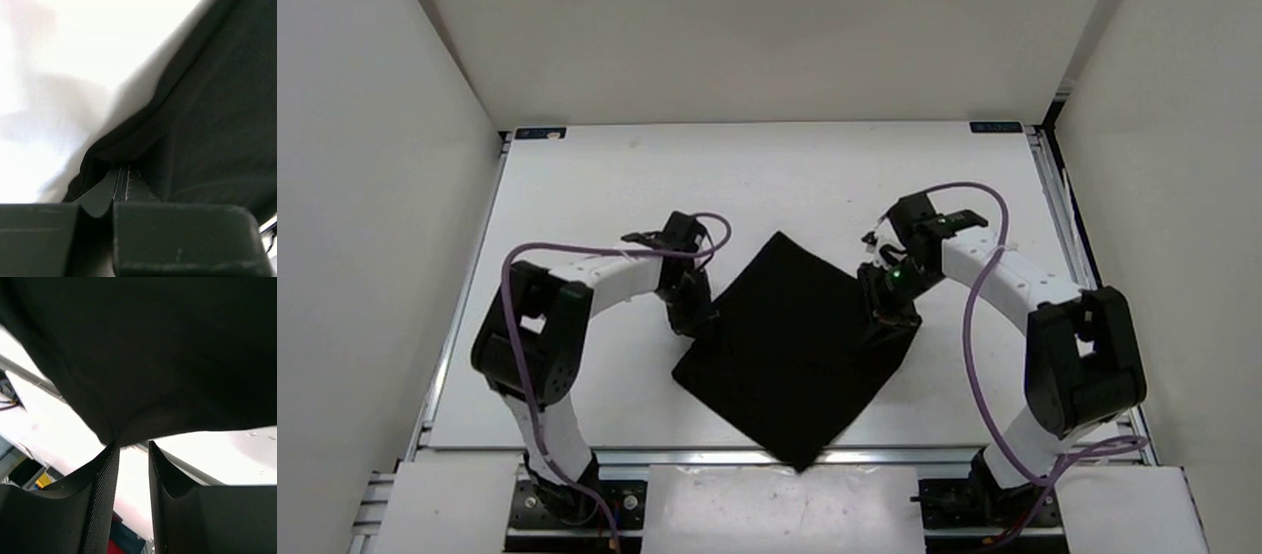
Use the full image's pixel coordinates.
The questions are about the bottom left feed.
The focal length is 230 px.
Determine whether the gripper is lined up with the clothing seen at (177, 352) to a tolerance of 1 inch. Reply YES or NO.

NO

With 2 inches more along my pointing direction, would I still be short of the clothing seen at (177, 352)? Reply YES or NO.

YES

